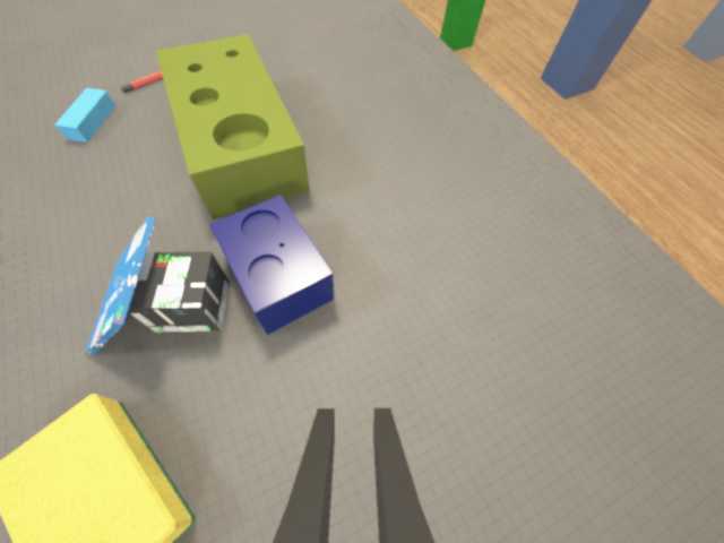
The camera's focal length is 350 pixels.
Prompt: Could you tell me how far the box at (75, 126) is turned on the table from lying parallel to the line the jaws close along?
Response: 81 deg.

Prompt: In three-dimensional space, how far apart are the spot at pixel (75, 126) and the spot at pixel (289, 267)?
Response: 31 cm.

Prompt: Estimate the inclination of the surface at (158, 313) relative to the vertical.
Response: 0 deg.

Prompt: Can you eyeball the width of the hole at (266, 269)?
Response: 3 cm.

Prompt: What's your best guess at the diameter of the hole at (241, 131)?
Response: 5 cm.

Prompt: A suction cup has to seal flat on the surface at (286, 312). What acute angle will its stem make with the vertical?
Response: 90 deg.

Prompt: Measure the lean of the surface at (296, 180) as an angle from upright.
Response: 0 deg.

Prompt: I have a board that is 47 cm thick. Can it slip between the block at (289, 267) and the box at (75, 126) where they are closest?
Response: No.

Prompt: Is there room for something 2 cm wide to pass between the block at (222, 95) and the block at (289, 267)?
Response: Yes.

